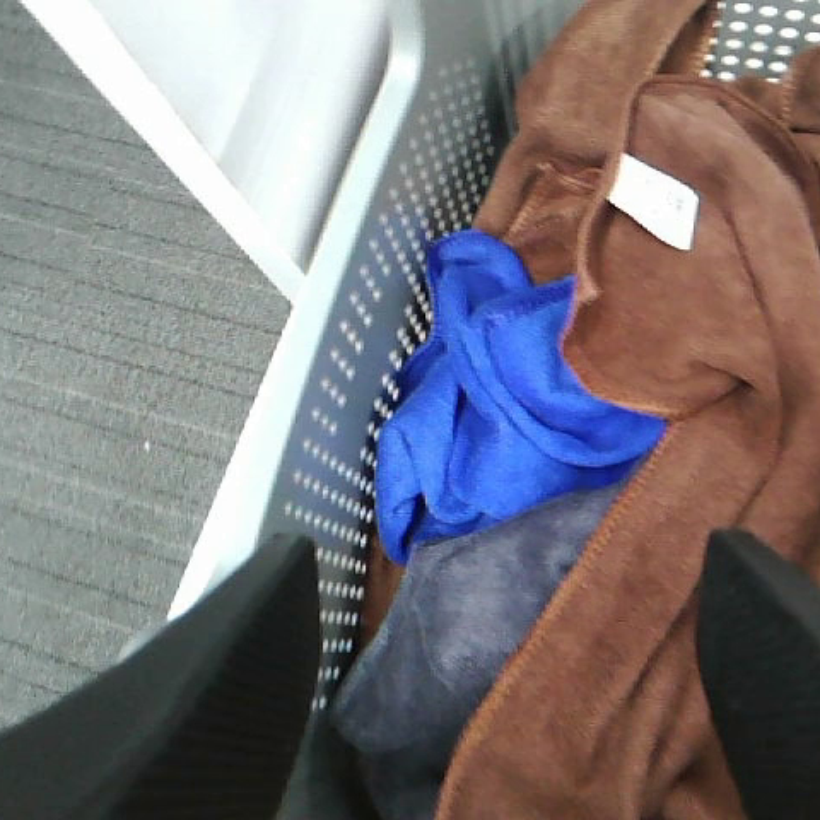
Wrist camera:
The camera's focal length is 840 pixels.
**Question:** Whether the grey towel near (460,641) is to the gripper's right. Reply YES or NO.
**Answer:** NO

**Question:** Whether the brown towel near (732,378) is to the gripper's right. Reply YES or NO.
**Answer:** YES

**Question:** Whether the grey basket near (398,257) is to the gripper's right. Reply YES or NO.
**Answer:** NO

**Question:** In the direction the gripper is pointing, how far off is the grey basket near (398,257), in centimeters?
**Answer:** ~21.1 cm

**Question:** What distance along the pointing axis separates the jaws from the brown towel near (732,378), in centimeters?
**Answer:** ~16.1 cm

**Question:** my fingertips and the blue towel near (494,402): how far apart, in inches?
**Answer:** ~8.0 in

